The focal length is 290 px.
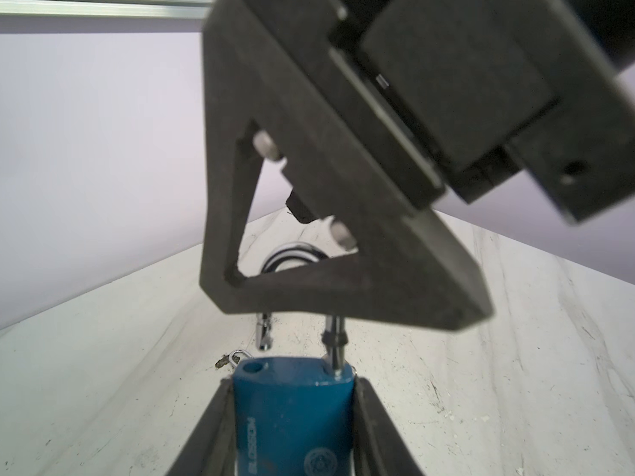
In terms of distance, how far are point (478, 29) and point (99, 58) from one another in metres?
0.53

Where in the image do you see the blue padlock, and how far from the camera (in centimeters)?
(293, 428), 8.4 centimeters

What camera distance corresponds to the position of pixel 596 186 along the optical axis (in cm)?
4.6

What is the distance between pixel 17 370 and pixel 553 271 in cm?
84.2

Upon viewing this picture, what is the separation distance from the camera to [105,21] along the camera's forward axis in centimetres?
37.8

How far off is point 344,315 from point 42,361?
1.639 feet

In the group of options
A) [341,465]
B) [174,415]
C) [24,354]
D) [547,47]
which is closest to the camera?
[547,47]

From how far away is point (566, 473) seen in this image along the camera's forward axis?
0.30 m

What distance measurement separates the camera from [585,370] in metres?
0.39

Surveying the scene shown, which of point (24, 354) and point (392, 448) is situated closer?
point (392, 448)

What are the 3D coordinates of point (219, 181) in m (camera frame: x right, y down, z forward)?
(-0.024, -0.013, 0.069)

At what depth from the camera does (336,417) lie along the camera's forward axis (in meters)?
0.09

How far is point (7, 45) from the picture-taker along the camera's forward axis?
325mm

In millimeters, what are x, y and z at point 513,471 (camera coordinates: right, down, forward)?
(188, 211, 299)

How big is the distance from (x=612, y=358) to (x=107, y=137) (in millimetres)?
773

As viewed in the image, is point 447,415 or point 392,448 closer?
point 392,448

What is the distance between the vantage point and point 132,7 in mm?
376

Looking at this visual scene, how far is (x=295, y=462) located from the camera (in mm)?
85
